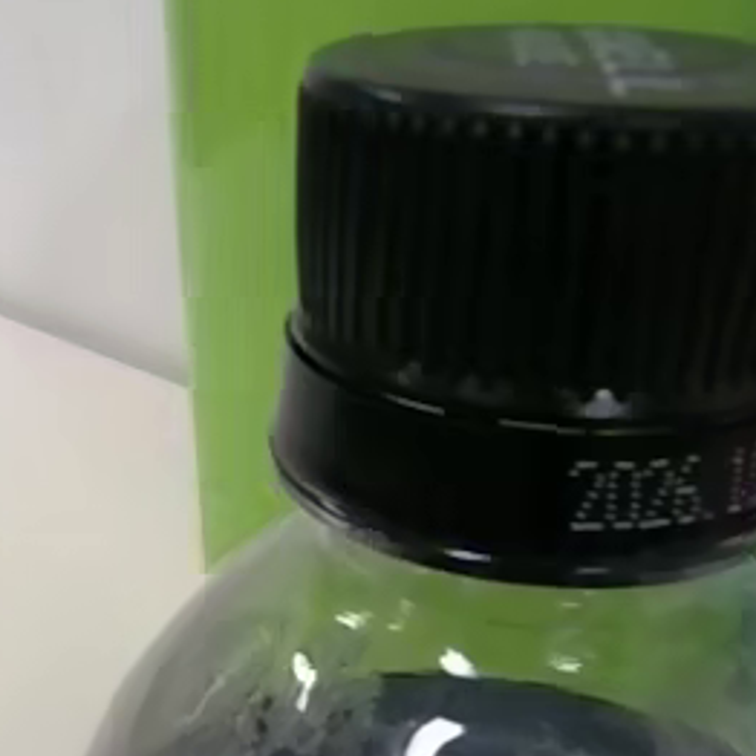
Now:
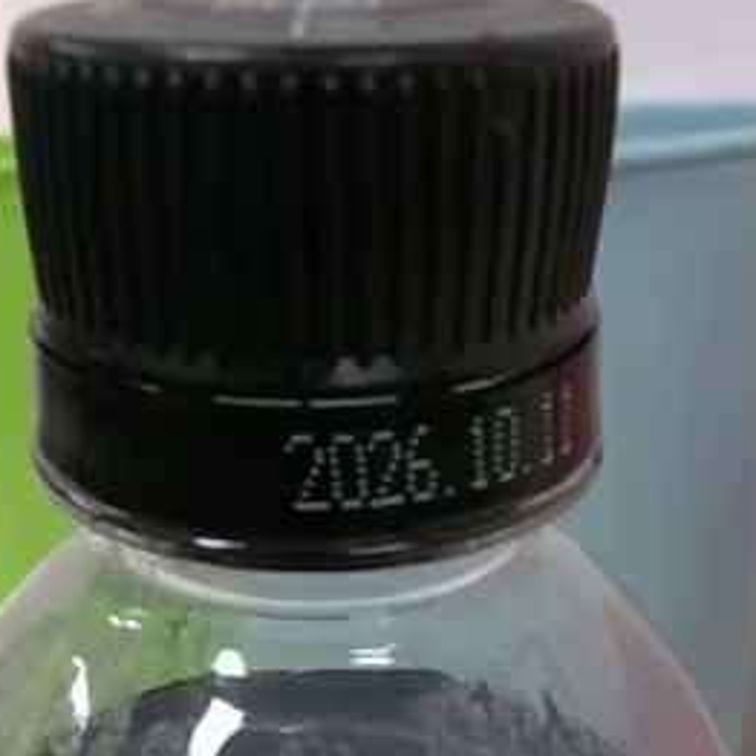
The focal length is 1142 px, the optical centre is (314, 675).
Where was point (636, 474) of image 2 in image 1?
out of view
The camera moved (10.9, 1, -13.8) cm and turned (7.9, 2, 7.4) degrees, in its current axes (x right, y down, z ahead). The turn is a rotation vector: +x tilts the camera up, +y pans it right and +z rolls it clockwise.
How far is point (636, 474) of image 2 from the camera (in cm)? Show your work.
Match in image 1: out of view, so can't triangulate
Estimated depth: about 24.0 cm
